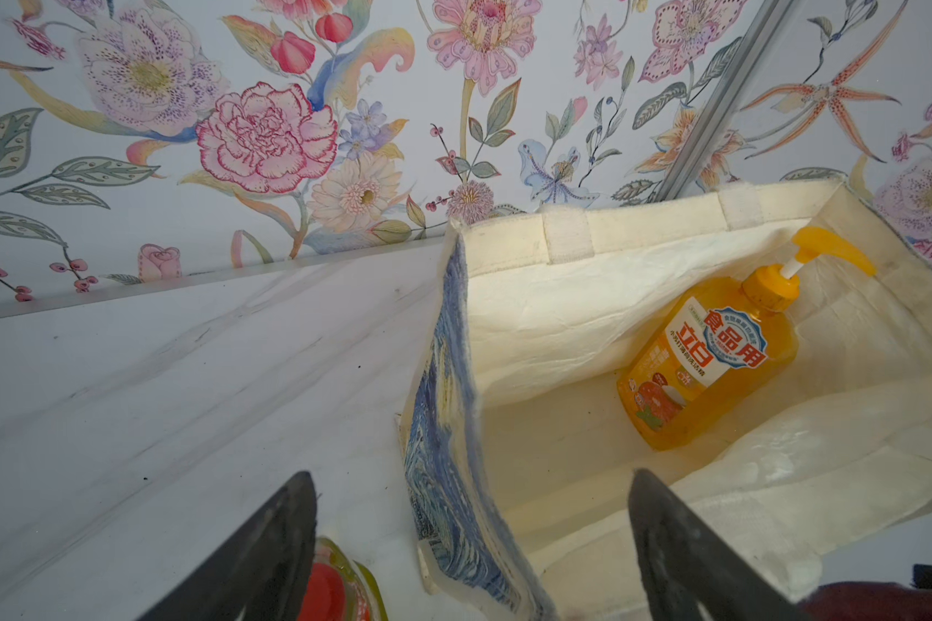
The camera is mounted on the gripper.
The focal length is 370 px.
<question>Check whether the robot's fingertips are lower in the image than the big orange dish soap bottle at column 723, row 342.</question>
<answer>Yes.</answer>
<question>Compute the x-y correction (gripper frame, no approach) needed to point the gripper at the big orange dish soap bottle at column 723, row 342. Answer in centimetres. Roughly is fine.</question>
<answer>Right 21 centimetres, down 10 centimetres.</answer>
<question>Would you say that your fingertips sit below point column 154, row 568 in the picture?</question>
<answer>No.</answer>
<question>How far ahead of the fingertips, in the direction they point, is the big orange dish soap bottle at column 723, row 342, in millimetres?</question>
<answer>201 millimetres.</answer>
